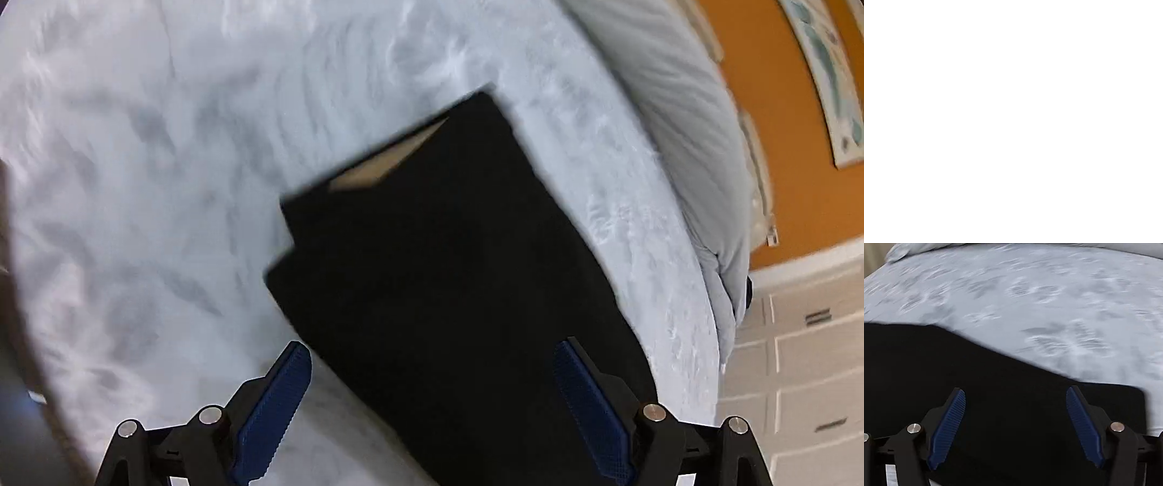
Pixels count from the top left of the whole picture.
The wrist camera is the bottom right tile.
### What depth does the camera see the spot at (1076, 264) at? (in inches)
21.9 inches

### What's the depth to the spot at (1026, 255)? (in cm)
62.5 centimeters

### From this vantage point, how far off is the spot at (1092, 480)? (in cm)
16.3 centimeters

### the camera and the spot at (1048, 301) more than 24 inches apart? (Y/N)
N

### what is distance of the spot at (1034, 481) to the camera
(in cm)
17.1 centimeters

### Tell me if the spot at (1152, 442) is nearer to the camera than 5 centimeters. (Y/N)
N

